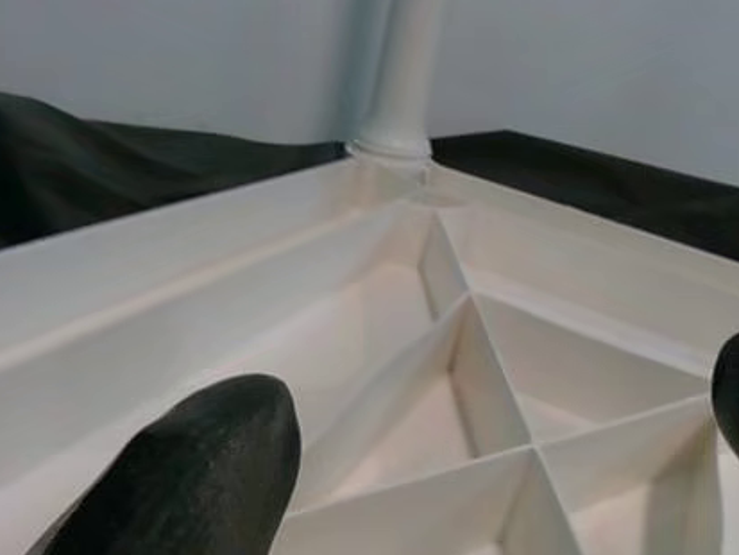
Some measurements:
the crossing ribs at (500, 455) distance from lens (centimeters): 16.8
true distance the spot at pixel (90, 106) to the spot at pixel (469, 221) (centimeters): 30.0
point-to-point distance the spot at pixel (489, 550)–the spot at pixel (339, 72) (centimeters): 44.1
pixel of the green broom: green broom not found
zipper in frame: no
